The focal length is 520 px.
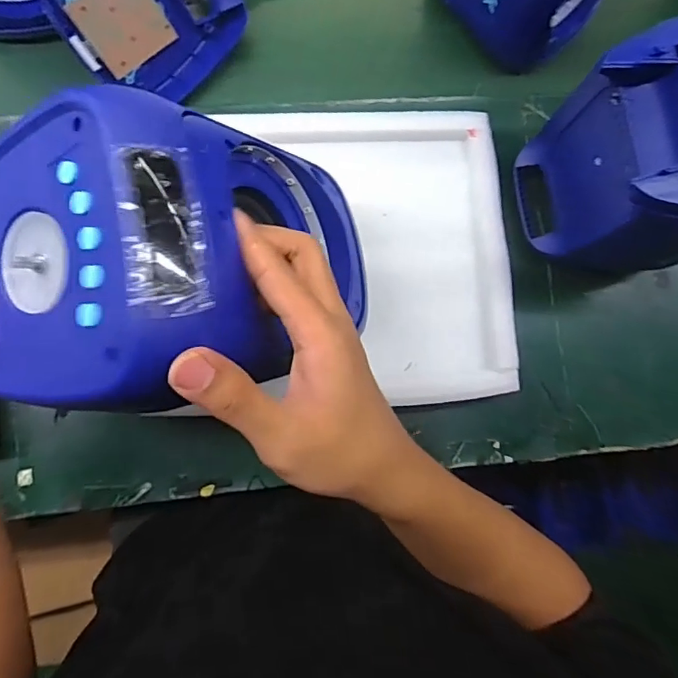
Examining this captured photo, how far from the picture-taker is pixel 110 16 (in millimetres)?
478

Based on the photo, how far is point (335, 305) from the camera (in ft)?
0.969

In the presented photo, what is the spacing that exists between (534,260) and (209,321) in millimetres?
418

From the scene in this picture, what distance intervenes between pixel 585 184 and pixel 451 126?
152mm

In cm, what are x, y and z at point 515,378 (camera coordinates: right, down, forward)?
(17.2, 3.4, 50.1)

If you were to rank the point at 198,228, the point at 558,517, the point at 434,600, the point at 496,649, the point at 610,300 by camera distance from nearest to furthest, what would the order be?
the point at 198,228, the point at 496,649, the point at 434,600, the point at 610,300, the point at 558,517

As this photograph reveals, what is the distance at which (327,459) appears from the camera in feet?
0.880

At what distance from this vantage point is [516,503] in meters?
1.074

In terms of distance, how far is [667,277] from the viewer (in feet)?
1.843

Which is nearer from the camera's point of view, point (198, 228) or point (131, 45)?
point (198, 228)

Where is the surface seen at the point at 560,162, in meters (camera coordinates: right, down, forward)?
(0.219, -0.176, 0.483)

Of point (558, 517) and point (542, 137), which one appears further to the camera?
point (558, 517)

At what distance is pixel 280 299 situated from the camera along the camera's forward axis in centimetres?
27.0

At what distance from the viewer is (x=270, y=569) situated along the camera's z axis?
1.326 ft

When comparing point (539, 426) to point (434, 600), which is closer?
point (434, 600)

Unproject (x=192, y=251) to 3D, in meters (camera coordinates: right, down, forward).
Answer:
(-0.069, -0.044, 0.246)

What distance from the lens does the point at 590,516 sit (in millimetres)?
1183

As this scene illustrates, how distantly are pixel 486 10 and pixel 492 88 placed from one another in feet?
0.313

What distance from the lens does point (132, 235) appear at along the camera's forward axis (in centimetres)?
22.8

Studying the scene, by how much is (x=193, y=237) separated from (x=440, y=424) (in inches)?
14.33

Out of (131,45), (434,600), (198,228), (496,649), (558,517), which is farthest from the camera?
(558,517)

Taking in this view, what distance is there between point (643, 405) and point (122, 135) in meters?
0.560

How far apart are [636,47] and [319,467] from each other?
37.6 centimetres
